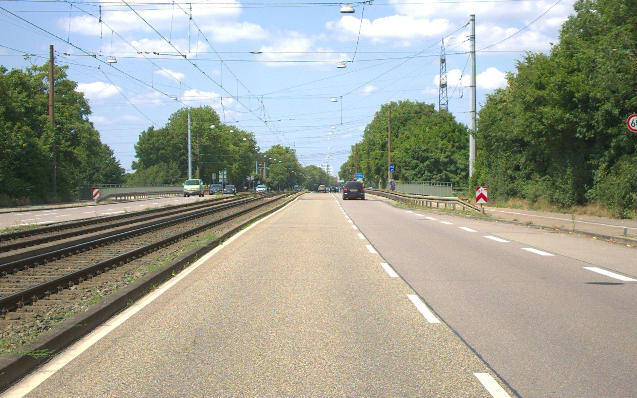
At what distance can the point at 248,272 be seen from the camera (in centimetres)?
1881

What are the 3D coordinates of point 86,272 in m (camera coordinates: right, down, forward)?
(-3.87, 1.30, 19.12)

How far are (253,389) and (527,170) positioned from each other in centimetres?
5427

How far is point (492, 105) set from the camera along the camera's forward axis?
70152mm

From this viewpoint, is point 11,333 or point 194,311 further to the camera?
point 194,311

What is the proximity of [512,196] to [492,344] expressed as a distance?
5143 centimetres

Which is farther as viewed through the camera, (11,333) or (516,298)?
(516,298)

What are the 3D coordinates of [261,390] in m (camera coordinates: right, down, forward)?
(-0.40, 1.41, 8.30)

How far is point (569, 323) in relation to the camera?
1239cm

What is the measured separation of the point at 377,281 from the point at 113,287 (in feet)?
13.7

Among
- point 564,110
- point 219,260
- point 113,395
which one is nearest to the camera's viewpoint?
point 113,395

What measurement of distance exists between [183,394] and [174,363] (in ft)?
4.76

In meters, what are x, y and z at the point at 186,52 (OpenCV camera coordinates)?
(-4.33, -4.74, 38.00)

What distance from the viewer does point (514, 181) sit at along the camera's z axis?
61553 millimetres

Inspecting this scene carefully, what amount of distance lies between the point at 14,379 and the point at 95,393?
620mm

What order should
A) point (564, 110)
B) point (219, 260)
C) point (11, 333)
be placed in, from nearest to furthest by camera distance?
point (11, 333) → point (219, 260) → point (564, 110)

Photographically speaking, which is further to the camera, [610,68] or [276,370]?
[610,68]

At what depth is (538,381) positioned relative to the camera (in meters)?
8.73

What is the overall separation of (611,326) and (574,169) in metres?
38.9

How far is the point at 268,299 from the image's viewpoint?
48.0 feet

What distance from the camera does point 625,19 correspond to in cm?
4538

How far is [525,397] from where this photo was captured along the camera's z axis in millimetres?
8164

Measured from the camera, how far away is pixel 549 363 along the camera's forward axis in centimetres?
973
